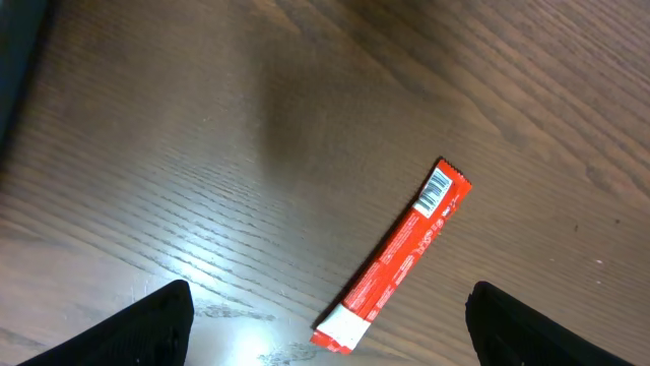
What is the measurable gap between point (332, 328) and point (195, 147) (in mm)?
154

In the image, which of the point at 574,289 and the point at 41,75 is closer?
the point at 41,75

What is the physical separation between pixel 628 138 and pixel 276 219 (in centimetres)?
28.0

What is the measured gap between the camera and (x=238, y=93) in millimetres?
210

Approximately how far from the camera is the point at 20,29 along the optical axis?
0.578ft

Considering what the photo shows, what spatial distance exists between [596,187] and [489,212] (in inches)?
3.72

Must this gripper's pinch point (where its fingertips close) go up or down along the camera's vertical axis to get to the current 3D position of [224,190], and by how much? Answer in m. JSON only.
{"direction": "up", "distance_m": 0.029}

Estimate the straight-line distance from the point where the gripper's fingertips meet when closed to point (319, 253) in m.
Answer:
0.137

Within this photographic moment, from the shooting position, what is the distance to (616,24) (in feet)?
0.802

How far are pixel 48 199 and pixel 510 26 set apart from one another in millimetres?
327

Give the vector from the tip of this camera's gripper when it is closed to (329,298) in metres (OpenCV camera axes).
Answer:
(0.002, 0.048, 0.141)

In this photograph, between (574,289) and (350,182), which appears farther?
(574,289)

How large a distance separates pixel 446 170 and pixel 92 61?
0.237 meters

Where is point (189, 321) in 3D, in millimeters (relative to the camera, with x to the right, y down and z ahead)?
(-40, 40, 95)

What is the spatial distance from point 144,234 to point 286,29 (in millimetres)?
160

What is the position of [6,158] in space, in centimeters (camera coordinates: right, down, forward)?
(-19.2, -1.5, 19.5)

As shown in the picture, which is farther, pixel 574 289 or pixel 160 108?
pixel 574 289

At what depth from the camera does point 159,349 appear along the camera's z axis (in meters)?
0.080

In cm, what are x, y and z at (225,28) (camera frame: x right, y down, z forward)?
(-6.4, -9.7, 20.5)

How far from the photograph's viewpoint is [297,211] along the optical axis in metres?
0.225

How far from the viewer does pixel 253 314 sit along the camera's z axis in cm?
22.9

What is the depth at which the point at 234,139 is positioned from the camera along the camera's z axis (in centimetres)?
21.4

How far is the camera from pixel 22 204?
0.655 ft

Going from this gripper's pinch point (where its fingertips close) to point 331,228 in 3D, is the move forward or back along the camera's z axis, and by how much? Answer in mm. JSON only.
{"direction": "forward", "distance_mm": 135}

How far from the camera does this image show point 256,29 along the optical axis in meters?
0.208
